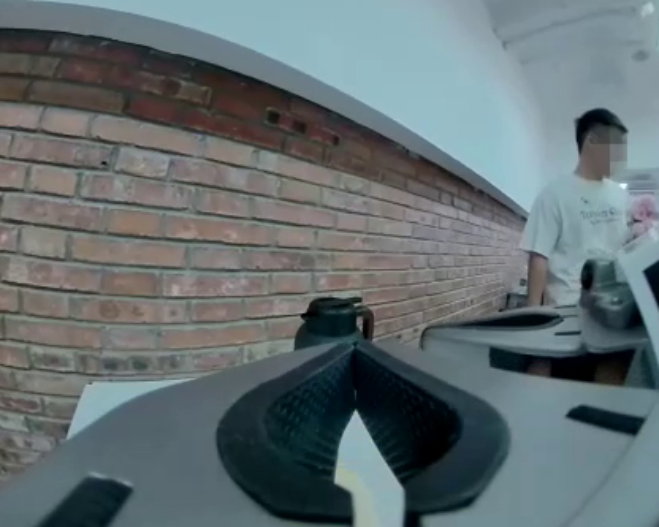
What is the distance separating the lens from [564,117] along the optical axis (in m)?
1.965

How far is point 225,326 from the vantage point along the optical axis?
1.733 feet

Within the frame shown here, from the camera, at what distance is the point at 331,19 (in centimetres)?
39.6

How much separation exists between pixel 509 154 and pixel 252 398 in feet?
5.553

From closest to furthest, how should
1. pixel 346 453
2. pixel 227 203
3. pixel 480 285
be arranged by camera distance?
pixel 346 453 < pixel 227 203 < pixel 480 285

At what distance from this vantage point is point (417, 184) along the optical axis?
840 mm

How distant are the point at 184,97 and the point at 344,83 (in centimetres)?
35.3

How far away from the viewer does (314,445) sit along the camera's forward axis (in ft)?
0.275

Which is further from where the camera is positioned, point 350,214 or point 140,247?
point 350,214

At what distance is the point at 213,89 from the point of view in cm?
42.3

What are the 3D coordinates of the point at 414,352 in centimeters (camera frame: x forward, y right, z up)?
(9.8, 3.6, -3.9)

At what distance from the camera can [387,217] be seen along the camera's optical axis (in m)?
0.769

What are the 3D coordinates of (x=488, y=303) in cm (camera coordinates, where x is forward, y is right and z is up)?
(143.6, 108.0, -29.8)

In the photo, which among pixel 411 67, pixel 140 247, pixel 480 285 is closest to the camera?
pixel 140 247

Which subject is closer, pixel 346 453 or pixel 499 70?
pixel 346 453

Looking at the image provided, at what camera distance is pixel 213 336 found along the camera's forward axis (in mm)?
514

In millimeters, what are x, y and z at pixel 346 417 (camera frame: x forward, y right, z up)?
(104, 6, -72)

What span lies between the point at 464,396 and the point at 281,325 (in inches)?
22.74

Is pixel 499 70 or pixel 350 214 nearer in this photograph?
pixel 350 214

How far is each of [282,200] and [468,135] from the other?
0.810m

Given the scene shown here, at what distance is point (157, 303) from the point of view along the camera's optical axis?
1.451 ft

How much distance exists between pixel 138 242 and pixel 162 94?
0.306 m

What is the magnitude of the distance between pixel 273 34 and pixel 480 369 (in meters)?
0.577
